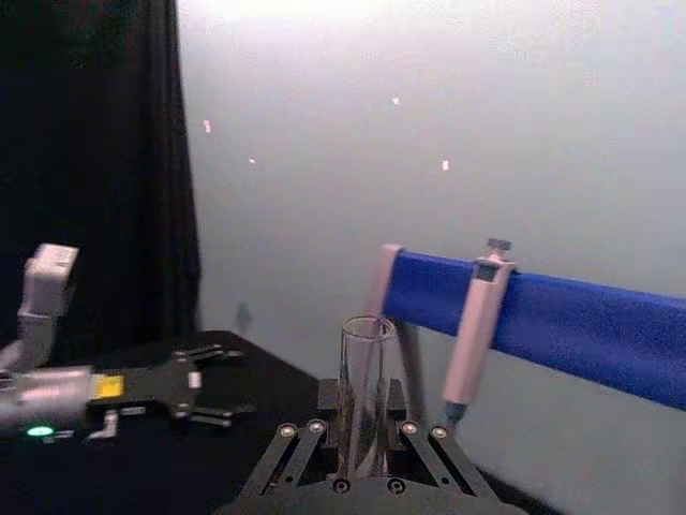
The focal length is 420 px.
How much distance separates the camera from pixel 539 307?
328 mm

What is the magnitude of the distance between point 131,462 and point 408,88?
1.866 ft

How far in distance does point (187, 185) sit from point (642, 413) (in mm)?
931

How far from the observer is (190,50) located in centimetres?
93.5

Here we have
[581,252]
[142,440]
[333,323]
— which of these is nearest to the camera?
[581,252]

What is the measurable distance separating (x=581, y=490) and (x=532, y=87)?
41.7 cm

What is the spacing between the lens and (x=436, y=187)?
52.2 cm

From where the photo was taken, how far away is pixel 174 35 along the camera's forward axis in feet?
3.115

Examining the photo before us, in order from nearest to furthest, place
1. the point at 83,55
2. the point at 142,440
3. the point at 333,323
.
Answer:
1. the point at 142,440
2. the point at 333,323
3. the point at 83,55

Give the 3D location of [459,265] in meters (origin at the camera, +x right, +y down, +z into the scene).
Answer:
(0.109, 0.007, 0.387)

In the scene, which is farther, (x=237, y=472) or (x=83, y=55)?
(x=83, y=55)

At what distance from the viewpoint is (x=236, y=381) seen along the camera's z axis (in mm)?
712

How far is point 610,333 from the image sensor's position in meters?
0.291

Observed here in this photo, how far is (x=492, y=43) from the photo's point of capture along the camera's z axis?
450mm

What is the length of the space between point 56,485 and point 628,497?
0.590m

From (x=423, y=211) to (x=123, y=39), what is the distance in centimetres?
79.1

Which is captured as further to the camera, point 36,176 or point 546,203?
point 36,176

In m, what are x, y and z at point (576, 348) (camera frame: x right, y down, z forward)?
(0.171, 0.066, 0.305)

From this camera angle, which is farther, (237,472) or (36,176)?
(36,176)

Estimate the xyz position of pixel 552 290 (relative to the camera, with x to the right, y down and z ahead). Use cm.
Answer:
(16.3, 2.5, 32.4)

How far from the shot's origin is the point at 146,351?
2.612ft

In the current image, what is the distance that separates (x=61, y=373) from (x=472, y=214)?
1.474 feet

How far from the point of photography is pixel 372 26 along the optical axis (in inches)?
22.25
